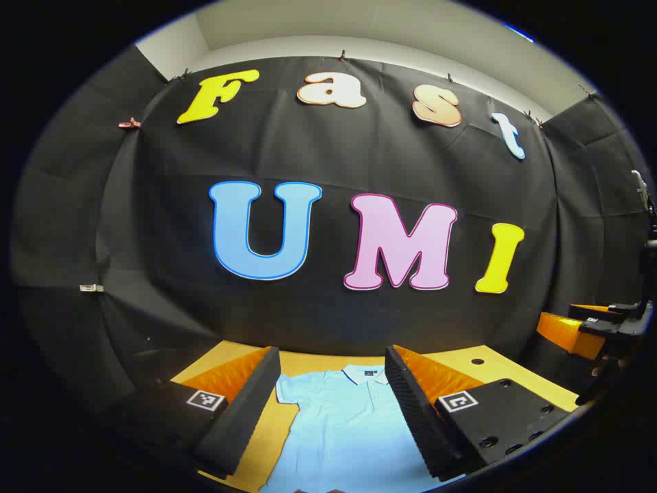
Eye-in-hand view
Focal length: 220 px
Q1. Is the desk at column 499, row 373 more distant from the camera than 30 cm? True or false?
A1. True.

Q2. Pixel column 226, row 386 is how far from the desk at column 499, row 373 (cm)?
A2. 80.9

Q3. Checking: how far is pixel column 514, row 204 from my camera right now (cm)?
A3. 59.5

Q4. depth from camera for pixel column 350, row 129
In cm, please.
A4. 58.4

